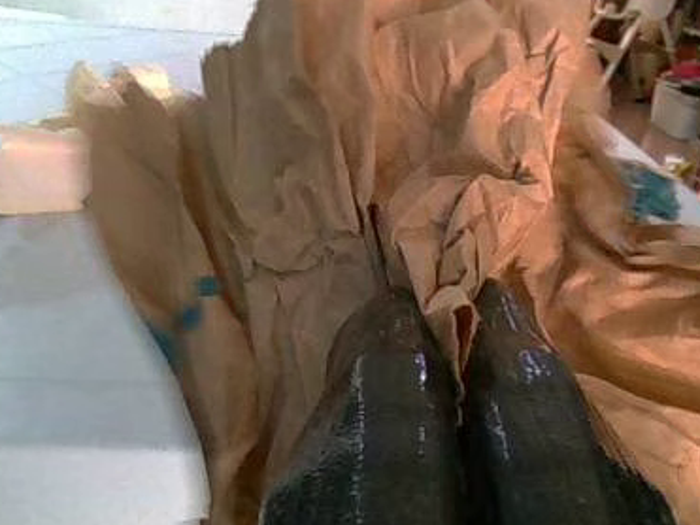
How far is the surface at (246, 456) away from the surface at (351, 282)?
They're about 1.3 inches apart.
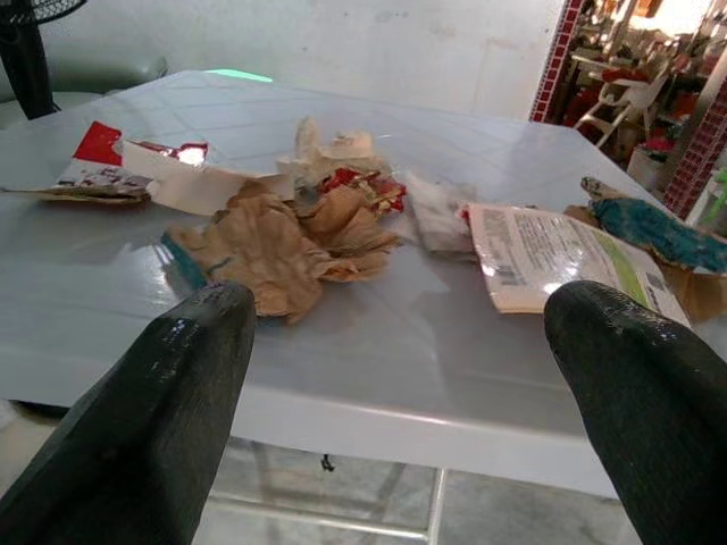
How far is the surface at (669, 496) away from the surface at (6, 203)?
They're about 16.8 inches apart.
